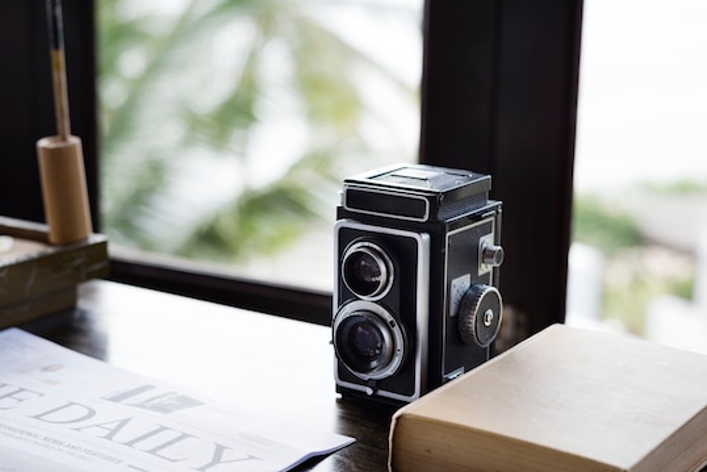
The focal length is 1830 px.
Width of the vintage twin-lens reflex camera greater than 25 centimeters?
nope
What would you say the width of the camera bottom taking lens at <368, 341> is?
Probably around 5.1 centimeters.
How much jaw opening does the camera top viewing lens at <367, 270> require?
roughly 3.5 centimeters
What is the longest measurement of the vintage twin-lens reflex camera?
I'd guess 14.4 centimeters.
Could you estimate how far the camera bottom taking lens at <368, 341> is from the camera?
Maybe 112.9 centimeters.
